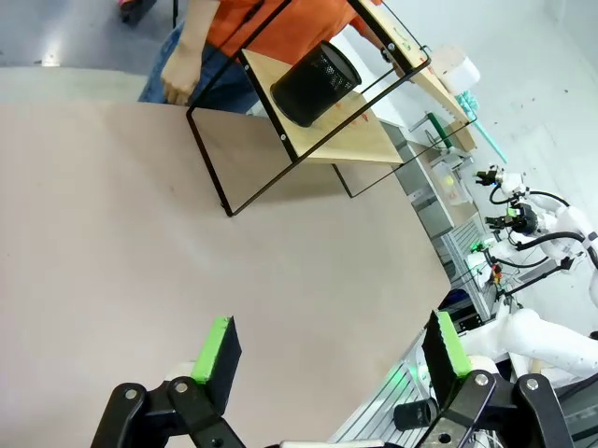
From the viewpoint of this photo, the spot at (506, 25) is 2.438 meters away.
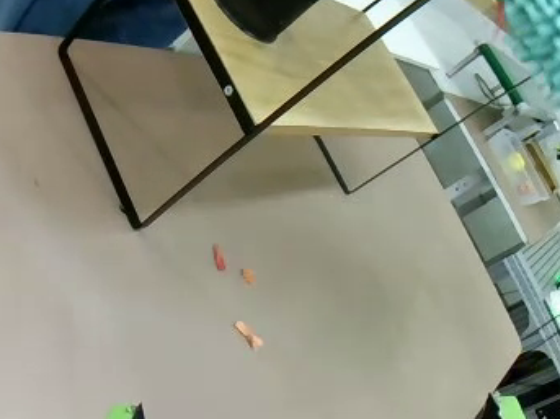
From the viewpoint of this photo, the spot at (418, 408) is 0.732 meters away.
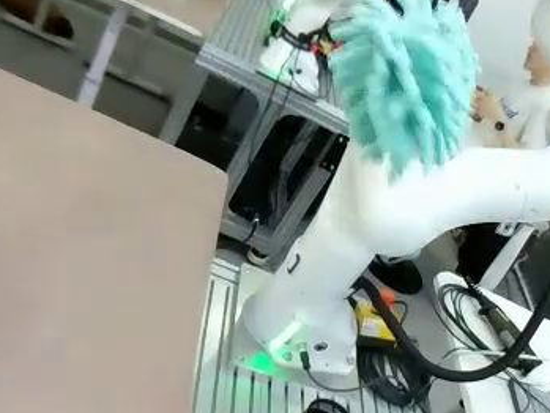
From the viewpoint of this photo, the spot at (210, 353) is 0.778 meters away.
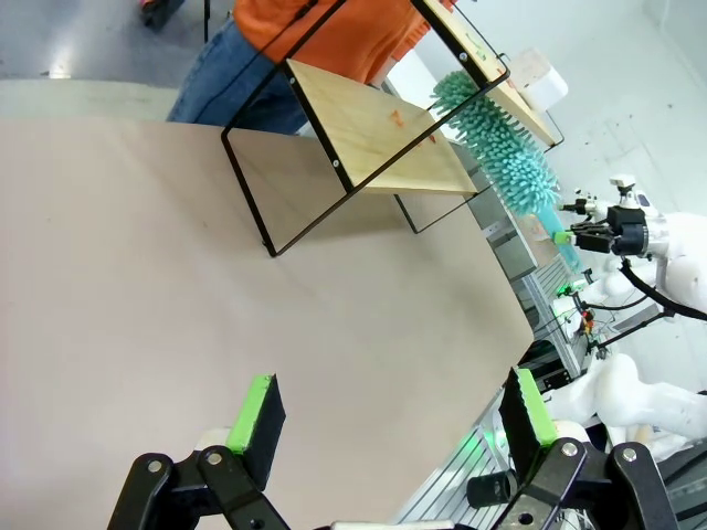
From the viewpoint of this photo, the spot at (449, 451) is 0.616 meters away.
